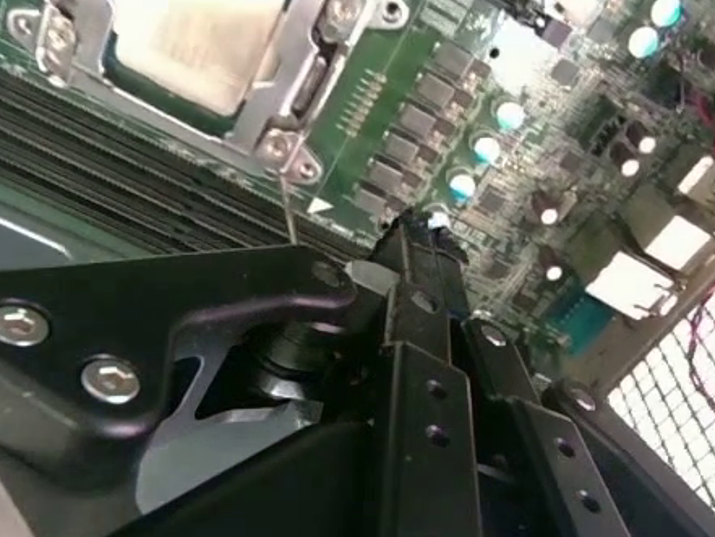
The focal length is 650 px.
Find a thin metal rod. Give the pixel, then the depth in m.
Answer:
[287, 203], 0.219 m

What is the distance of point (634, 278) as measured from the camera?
19.3cm

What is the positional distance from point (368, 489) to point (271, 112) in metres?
0.146

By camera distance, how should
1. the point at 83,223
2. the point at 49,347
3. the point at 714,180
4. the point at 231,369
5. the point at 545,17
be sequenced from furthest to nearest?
the point at 83,223 > the point at 714,180 > the point at 545,17 > the point at 231,369 > the point at 49,347

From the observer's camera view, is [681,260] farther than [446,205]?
No

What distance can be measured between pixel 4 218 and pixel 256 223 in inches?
3.39

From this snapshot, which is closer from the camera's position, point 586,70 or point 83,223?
point 586,70

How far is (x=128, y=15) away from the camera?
184 millimetres

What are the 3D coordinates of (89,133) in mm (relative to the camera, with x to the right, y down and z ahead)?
(-85, -43, 209)

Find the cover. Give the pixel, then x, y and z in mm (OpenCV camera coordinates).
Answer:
(297, 85), at (-18, -54, 192)

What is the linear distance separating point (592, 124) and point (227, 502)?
17.3cm

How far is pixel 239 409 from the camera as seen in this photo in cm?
10.4

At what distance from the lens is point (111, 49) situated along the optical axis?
7.49 inches

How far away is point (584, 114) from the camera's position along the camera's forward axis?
19.8 centimetres

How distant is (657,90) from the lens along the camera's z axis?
192mm

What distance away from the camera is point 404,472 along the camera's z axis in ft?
0.236

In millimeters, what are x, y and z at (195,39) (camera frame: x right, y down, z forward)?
(-46, -65, 186)

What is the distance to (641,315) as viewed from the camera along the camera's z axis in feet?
0.655

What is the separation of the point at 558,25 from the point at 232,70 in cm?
9.2
